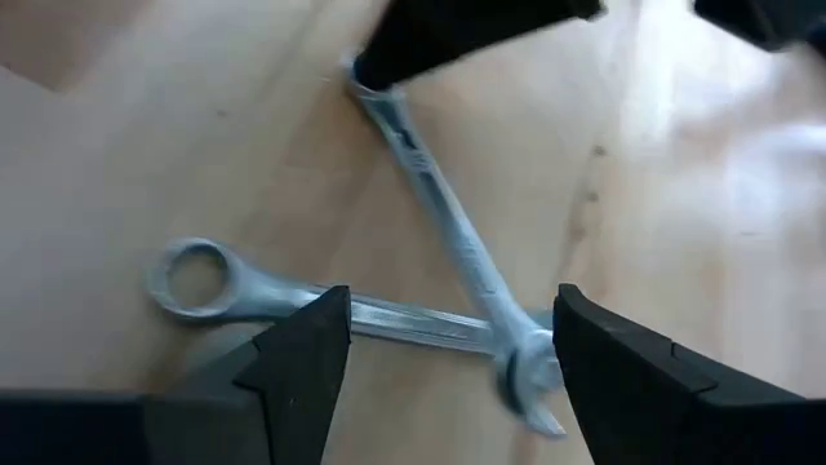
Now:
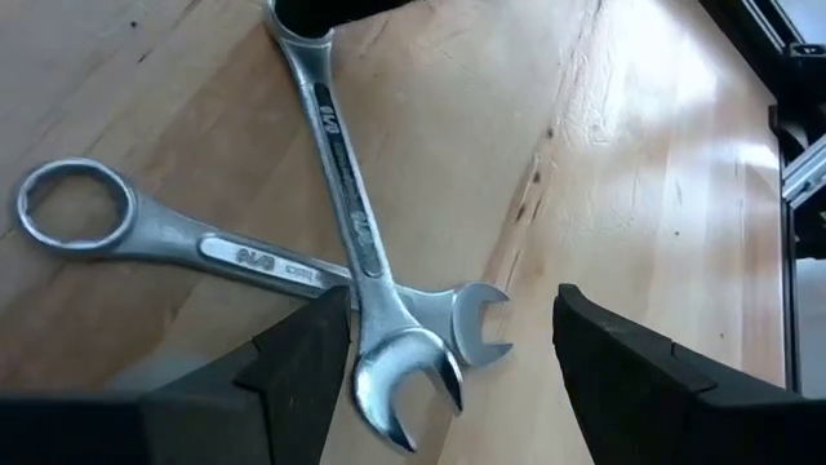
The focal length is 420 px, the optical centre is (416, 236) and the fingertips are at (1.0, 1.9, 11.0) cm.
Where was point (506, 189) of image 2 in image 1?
[562, 212]
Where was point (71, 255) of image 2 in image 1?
[194, 321]
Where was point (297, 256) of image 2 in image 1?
[378, 302]
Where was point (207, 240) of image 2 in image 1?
[303, 297]
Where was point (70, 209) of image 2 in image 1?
[190, 282]
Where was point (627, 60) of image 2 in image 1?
[671, 64]
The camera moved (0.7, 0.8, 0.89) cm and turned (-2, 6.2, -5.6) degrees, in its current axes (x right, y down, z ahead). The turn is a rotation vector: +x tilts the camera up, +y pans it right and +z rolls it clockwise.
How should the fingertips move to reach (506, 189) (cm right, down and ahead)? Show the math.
Same point in image 1: (562, 212)
Lens distortion: small
Without the rotation = (562, 212) rotated by (2, -6.2, 5.6) degrees = (515, 210)
Parallax in y = 210 - 189 = 21 px
Pixels from centre = 210 - 236 = -26 px
Depth = (focal length * move down - pixels from centre * move ahead) / parallax = (420 * 0.8 - (-26) * 0.89) / 21 = (336 - (-23.14)) / 21 = 359.14 / 21 = 17.1 cm
Right of the camera = (x - centre x) * depth / focal length = (506 - 416) * 17.1 / 420 = 3.7 cm
Down from the camera = (y - centre y) * depth / focal length = (189 - 236) * 17.1 / 420 = -1.9 cm
From the fingertips = (right, down, depth) - fingertips = (3.7, -1.9, 17.1) - (1.0, 1.9, 11.0) = (2.7, -3.8, 6.1) cm
Would closing now pinch that exact spot? no
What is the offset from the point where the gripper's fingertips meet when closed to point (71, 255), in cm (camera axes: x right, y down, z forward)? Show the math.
Same point in image 1: (194, 321)
Lens distortion: small
Without the rotation = (194, 321) rotated by (2, -6.2, 5.6) degrees = (126, 285)
Parallax in x = 126 - 71 = 55 px
Pixels from centre = 126 - 416 = -290 px
Depth = (focal length * move right - pixels from centre * move ahead) / parallax = (420 * 0.7 - (-290) * 0.89) / 55 = (294 - (-258.1)) / 55 = 552.1 / 55 = 10.0 cm
Right of the camera = (x - centre x) * depth / focal length = (71 - 416) * 10.0 / 420 = -8.2 cm
Down from the camera = (y - centre y) * depth / focal length = (255 - 236) * 10.0 / 420 = 0.5 cm
From the fingertips = (right, down, depth) - fingertips = (-8.2, 0.5, 10.0) - (1.0, 1.9, 11.0) = (-9.2, -1.4, -1.0) cm
Would closing now pinch that exact spot? no
